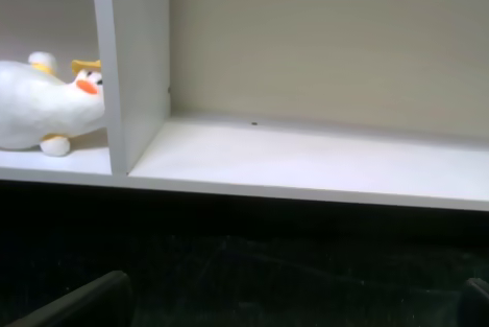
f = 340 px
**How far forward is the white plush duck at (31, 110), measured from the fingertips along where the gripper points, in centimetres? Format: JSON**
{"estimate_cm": 20.5}

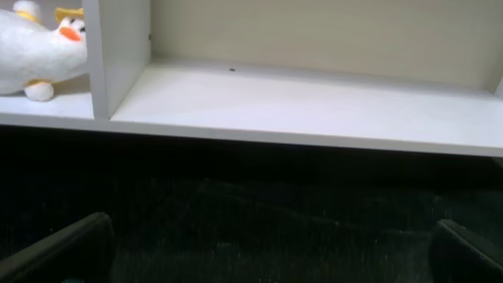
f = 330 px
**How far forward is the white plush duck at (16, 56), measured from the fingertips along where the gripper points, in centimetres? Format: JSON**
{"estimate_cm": 20.6}

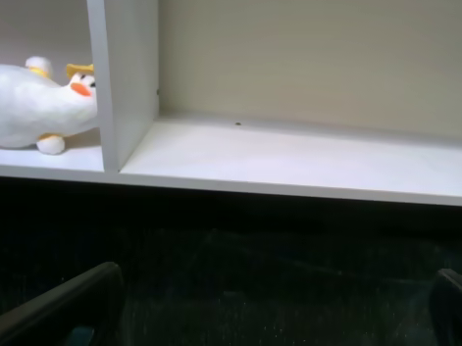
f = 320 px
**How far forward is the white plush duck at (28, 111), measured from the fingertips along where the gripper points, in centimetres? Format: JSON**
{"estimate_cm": 20.5}

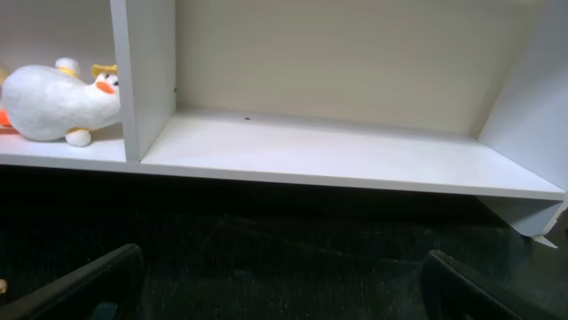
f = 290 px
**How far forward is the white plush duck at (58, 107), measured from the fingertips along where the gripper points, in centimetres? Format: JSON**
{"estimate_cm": 20.6}

